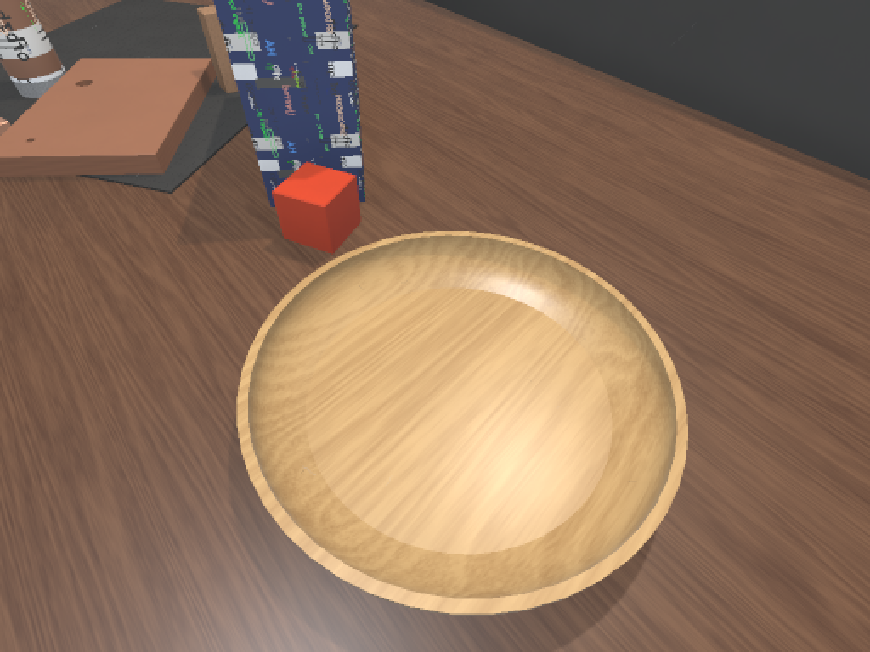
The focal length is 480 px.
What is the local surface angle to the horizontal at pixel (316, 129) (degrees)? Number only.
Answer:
90
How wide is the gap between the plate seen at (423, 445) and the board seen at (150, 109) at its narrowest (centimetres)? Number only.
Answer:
21.4
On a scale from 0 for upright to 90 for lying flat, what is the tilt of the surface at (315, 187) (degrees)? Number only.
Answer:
90
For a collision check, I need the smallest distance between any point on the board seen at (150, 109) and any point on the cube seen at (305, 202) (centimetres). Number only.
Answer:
14.0
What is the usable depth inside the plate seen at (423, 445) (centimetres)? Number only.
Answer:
2.6
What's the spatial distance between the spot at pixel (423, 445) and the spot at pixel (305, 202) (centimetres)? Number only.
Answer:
18.1
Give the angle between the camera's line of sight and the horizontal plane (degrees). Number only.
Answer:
49
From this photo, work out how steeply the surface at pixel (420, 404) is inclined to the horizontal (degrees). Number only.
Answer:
0
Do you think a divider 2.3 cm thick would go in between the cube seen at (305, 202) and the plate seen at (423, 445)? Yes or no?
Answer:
yes
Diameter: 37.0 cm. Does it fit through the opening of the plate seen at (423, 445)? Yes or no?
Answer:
no
